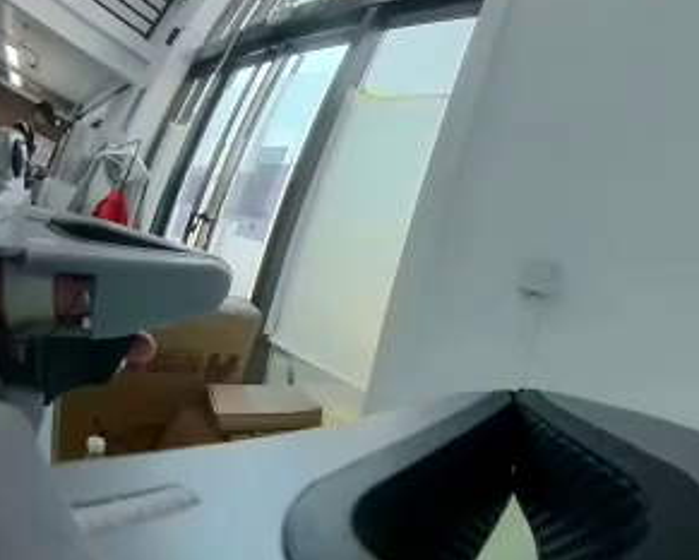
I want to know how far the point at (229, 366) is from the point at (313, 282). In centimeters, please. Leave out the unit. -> 69.3
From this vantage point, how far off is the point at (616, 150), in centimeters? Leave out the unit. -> 61.8
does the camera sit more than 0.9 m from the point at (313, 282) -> Yes.
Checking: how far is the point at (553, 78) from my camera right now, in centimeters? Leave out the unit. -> 74.8
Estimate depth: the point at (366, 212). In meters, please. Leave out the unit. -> 1.559
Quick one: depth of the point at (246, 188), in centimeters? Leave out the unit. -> 223.0
